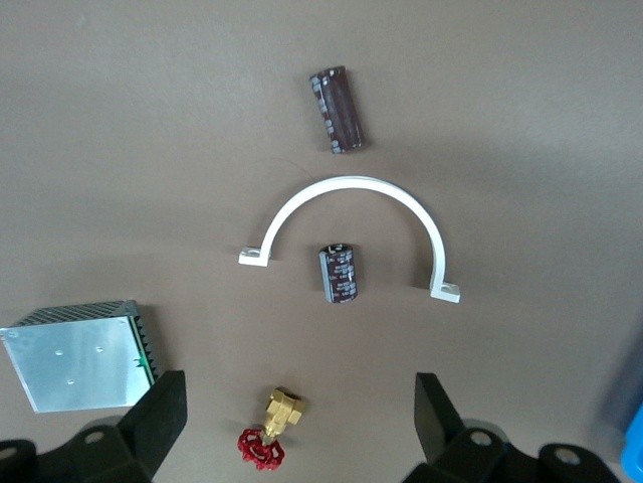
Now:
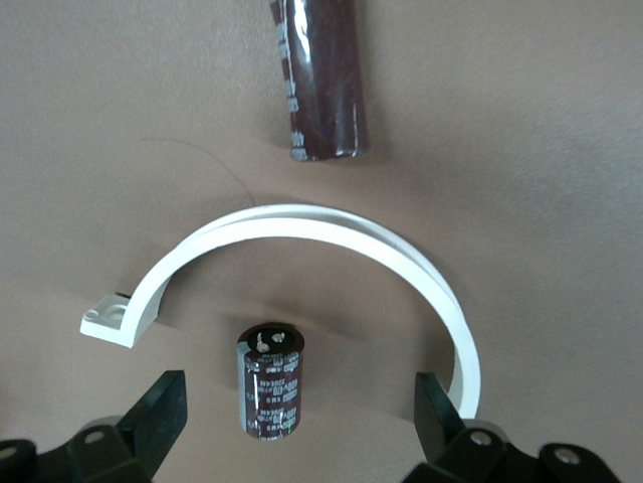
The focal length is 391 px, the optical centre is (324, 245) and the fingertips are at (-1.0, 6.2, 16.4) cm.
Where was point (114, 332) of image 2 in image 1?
[257, 259]
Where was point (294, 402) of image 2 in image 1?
[353, 279]
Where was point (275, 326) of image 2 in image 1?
[336, 244]
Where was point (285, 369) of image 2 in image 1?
[346, 258]
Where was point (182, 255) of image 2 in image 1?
[285, 212]
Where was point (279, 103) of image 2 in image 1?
[321, 131]
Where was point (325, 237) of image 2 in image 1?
[354, 186]
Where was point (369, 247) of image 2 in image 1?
[376, 186]
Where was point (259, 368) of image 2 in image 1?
[334, 259]
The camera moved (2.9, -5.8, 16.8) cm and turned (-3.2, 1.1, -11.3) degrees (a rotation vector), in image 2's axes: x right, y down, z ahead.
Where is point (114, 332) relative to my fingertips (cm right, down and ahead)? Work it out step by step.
In image 1: (257, 259)
Lens distortion: small
With the camera's turn undone = (257, 259) rotated by (3.2, -1.1, 11.3) degrees = (250, 223)
Disparity in x = 250 − 114 = 136 px
Pixels from centre = 250 − 324 = -74 px
Depth = (focal length × move right − pixels from centre × move ahead) ÷ disparity = (391 × 2.9 − (-74) × 16.8) ÷ 136 = (1133.9 − (-1243.2)) ÷ 136 = 2377.1 ÷ 136 = 17.5 cm
Right of the camera ≈ -9.6 cm
Down from the camera ≈ 3.9 cm
Offset = (right, down, depth) − fingertips = (-9.6, 3.9, 17.5) − (-1.0, 6.2, 16.4) = (-8.6, -2.3, 1.1) cm
Between the fingers? no
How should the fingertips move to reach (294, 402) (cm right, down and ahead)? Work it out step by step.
In image 1: (353, 279)
Lens distortion: small
With the camera's turn undone = (353, 279) rotated by (3.2, -1.1, 11.3) degrees = (340, 261)
Disparity in y = 261 − 402 = -141 px
Pixels from centre = 261 − 245 = 16 px
Depth = (focal length × move down − pixels from centre × move ahead) ÷ disparity = (391 × (-5.8) − 16 × 16.8) ÷ (-141) = (-2267.8 − 268.8) ÷ (-141) = -2536.6 ÷ (-141) = 18.0 cm
Right of the camera = (x − centre x) × depth ÷ focal length = (294 − 324) × 18.0 ÷ 391 = -1.4 cm
Down from the camera = (y − centre y) × depth ÷ focal length = (402 − 245) × 18.0 ÷ 391 = 7.2 cm
Offset = (right, down, depth) − fingertips = (-1.4, 7.2, 18.0) − (-1.0, 6.2, 16.4) = (-0.4, 1.0, 1.6) cm
Between the fingers? maybe
